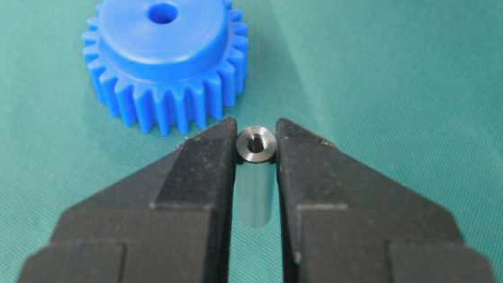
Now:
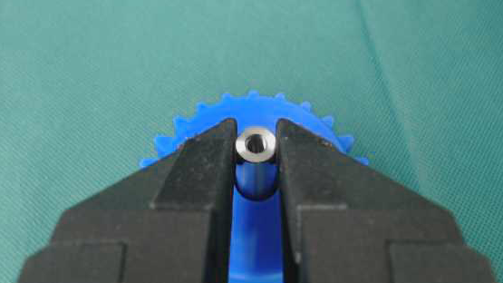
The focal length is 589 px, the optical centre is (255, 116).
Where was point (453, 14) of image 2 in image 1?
out of view
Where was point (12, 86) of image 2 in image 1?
out of view
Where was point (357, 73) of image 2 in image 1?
out of view
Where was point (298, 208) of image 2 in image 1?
on the gripper
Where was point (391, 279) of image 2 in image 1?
on the gripper
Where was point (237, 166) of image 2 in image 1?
moved
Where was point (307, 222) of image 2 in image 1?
on the gripper
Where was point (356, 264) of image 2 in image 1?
on the gripper
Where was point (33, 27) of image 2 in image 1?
out of view
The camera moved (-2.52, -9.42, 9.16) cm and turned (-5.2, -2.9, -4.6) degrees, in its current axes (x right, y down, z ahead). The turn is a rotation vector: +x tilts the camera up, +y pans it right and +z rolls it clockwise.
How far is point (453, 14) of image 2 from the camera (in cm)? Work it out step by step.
In image 1: out of view, so can't triangulate
Depth ≈ 26.5 cm
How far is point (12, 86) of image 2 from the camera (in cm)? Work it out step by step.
In image 1: out of view, so can't triangulate
Depth ≈ 23.9 cm
